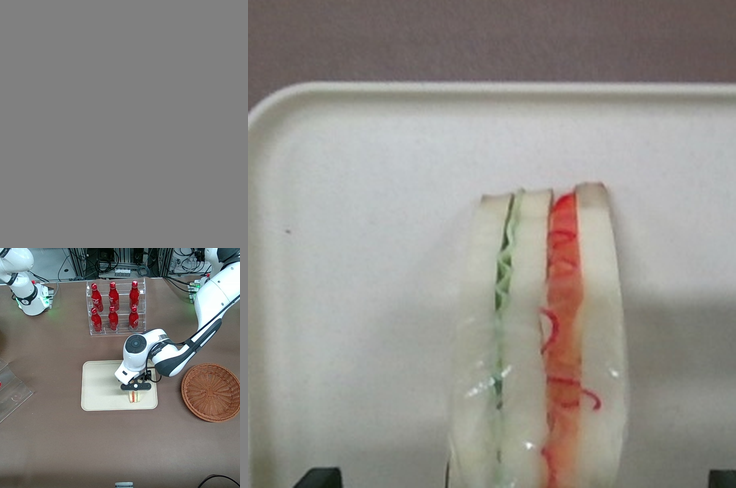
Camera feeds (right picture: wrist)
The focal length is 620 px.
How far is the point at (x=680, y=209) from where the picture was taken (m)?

0.226 meters

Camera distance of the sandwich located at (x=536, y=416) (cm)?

16.3 centimeters

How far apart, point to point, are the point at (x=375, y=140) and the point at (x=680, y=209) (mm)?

115 millimeters

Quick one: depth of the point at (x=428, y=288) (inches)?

9.4 inches

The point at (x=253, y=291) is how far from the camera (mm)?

243 millimeters

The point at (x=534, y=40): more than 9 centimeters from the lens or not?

yes

